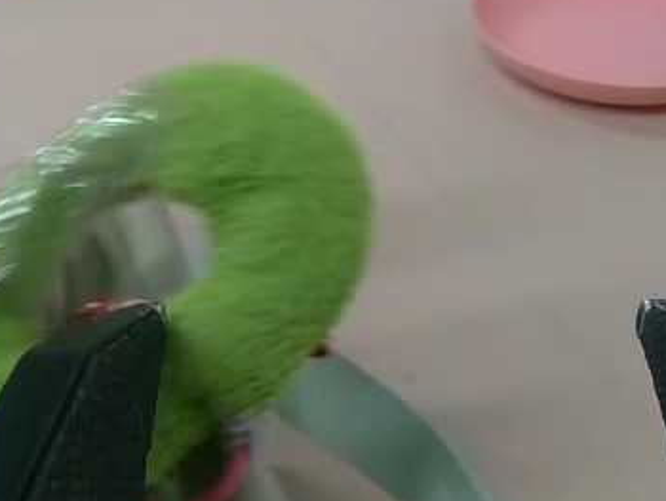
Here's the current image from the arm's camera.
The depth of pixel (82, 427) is 7.1 cm.
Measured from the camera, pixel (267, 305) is 11.0 cm away.
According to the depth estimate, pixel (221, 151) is 11.3 cm from the camera.
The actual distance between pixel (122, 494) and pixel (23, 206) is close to 4.8 cm.
